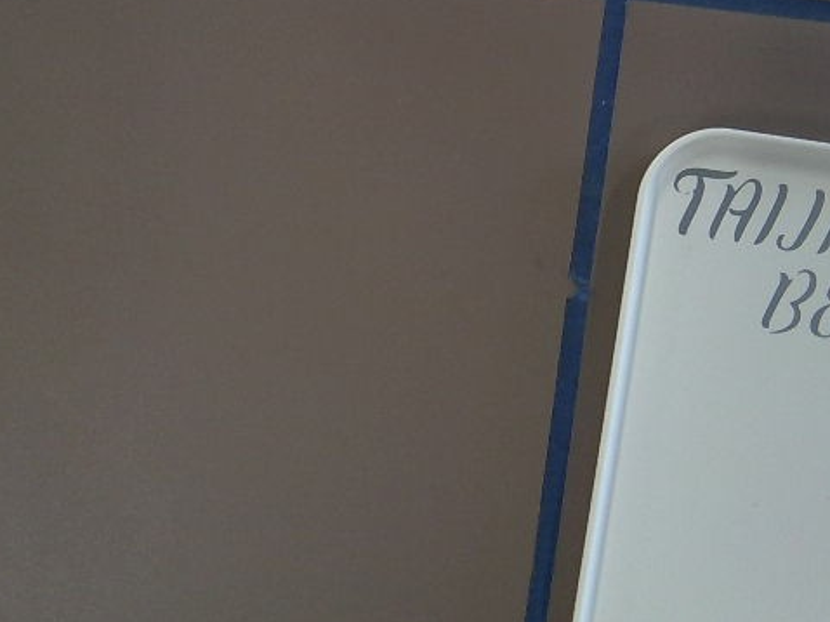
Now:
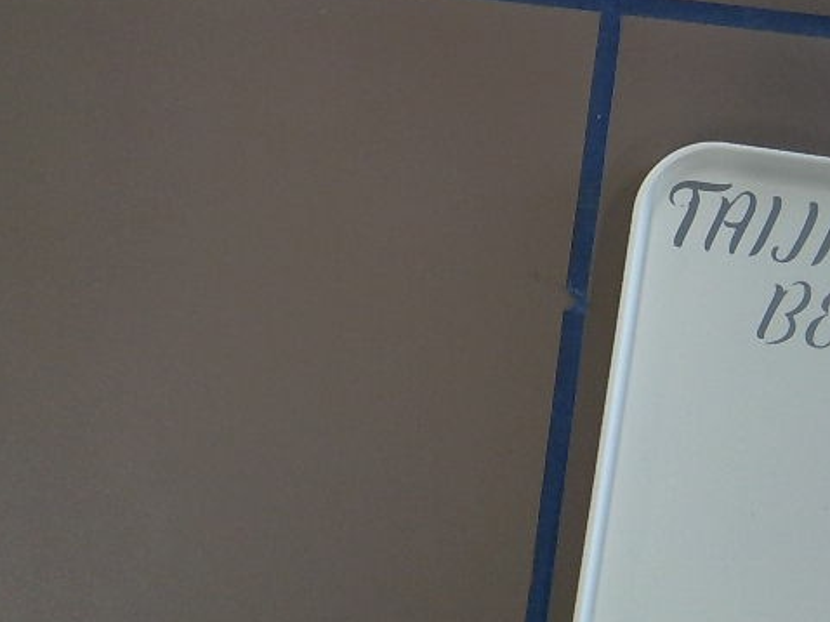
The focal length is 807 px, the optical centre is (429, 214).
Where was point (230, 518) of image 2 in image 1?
[230, 506]
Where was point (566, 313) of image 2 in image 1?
[569, 301]
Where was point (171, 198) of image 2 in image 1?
[171, 184]
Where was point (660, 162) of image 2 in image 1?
[665, 149]
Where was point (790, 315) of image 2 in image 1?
[795, 304]
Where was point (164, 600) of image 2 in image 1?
[164, 587]
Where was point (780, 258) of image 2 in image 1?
[785, 246]
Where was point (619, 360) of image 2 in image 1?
[622, 349]
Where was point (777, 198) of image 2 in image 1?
[782, 186]
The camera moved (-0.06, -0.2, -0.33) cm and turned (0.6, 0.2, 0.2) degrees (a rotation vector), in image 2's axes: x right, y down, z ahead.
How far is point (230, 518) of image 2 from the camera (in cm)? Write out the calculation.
Same point in image 1: (230, 506)
Lens distortion: small
With the camera's turn undone = (230, 506) rotated by (-0.6, -0.2, -0.2) degrees = (227, 517)
Disparity in x = 227 - 230 = -3 px, too small to triangulate
Estimated depth ≈ 37.7 cm
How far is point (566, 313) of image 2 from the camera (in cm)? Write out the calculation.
Same point in image 1: (569, 301)
Lens distortion: small
With the camera's turn undone = (569, 301) rotated by (-0.6, -0.2, -0.2) degrees = (567, 309)
Disparity in y = 309 - 313 = -4 px, too small to triangulate
Estimated depth ≈ 36.9 cm
